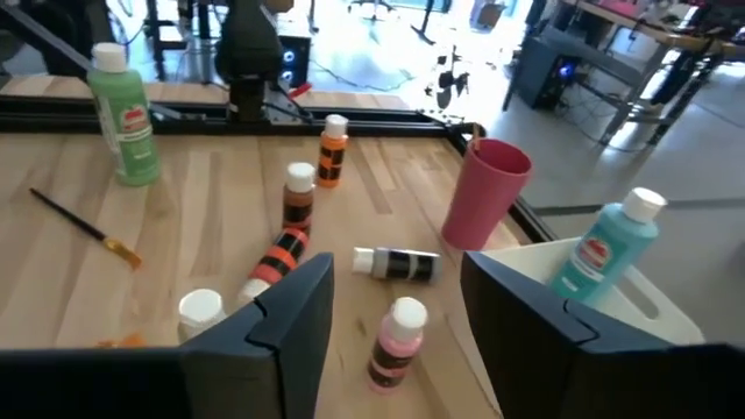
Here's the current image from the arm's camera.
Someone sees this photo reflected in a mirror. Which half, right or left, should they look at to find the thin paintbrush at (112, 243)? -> right
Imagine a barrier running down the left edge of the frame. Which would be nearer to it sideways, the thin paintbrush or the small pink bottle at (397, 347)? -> the thin paintbrush
